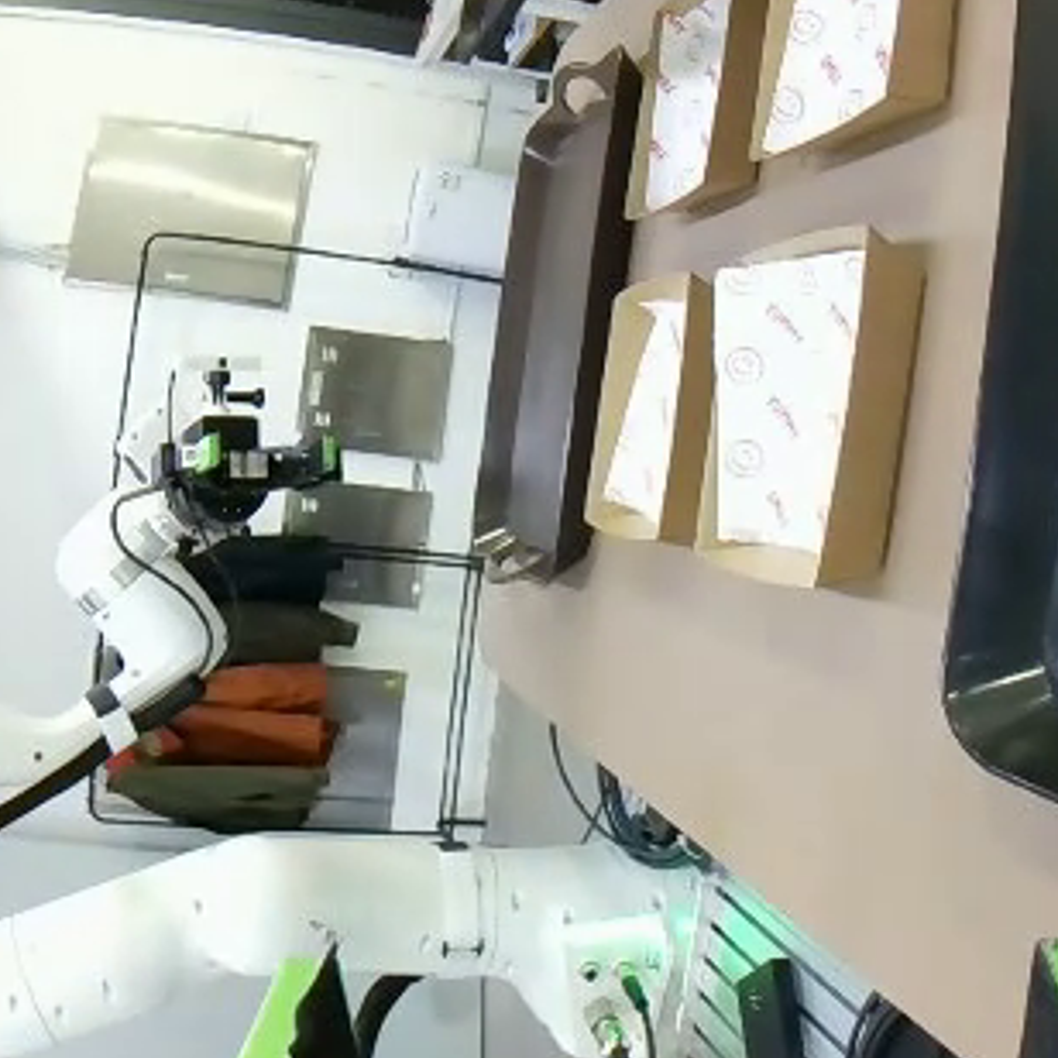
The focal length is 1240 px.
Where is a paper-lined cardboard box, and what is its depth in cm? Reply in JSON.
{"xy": [630, 455], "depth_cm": 74.5}
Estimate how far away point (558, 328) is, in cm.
98.1
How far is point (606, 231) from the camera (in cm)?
82.0
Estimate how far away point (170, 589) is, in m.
1.034
